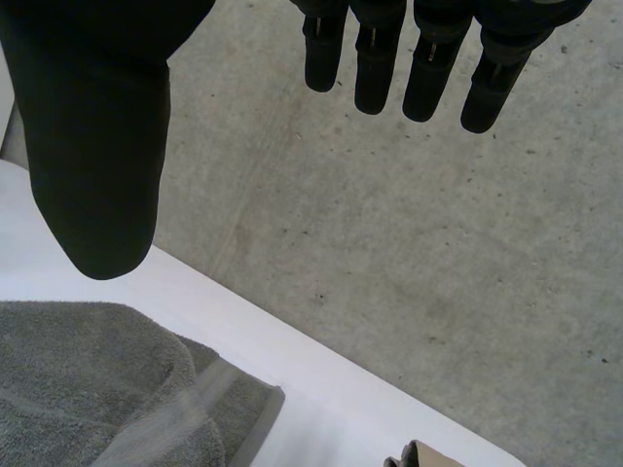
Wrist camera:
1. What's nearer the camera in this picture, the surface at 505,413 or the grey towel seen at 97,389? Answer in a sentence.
The nearer to the camera, of the surface at 505,413 and the grey towel seen at 97,389, is the grey towel seen at 97,389.
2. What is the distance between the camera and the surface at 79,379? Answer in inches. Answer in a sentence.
From the viewpoint of this photo, the surface at 79,379 is 14.4 inches away.
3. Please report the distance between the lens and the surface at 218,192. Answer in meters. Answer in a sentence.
Along the camera's viewing axis, the surface at 218,192 is 0.729 meters out.
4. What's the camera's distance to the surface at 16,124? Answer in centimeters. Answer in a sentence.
Seen from the camera, the surface at 16,124 lies at a depth of 83.6 centimeters.
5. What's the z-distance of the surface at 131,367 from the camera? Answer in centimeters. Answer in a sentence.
The camera sees the surface at 131,367 at a depth of 39.2 centimeters.
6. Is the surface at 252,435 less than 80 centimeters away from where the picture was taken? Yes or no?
yes
